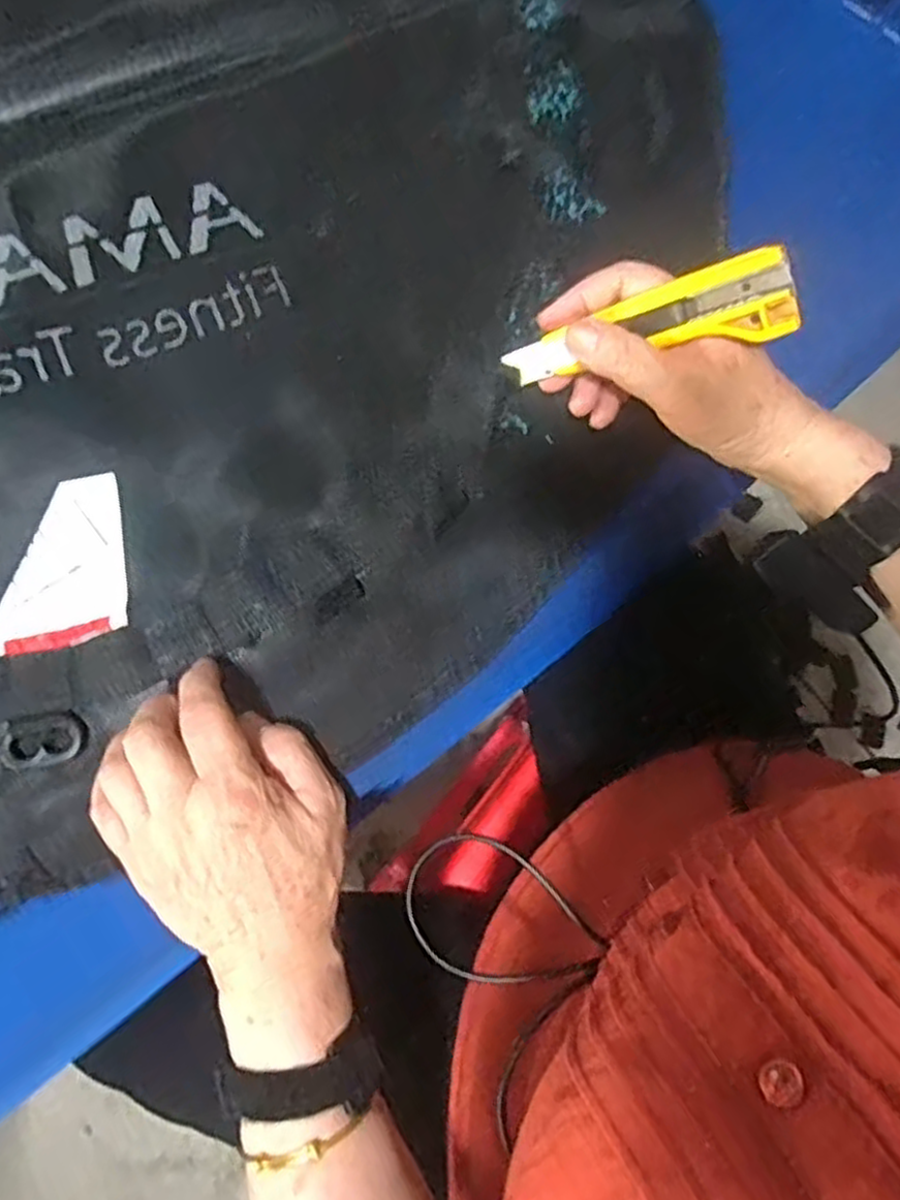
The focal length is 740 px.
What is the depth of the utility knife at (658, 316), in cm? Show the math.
Edge pixels: (501, 363), (791, 266)
True size across the view ≈ 16.0 cm
Size in pixels = √((791 − 501)² + (363 − 266)²) = 306 px
Depth = focal length × true size / size in pixels = 740 × 16.0 / 306 = 38.7 cm
